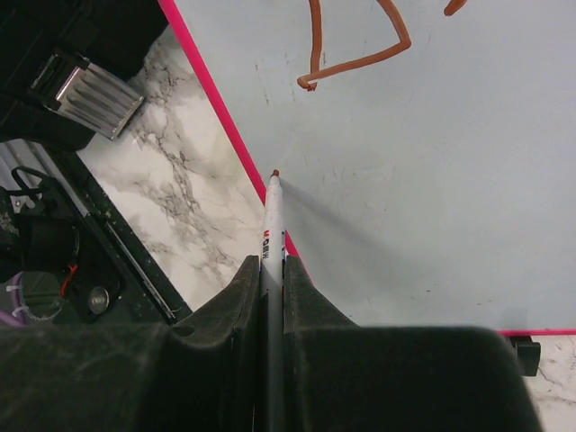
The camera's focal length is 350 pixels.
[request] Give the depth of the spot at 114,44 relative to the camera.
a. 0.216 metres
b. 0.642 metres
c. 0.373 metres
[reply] c
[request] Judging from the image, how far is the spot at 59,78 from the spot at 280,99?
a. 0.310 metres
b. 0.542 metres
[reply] a
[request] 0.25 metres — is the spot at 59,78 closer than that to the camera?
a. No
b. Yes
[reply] a
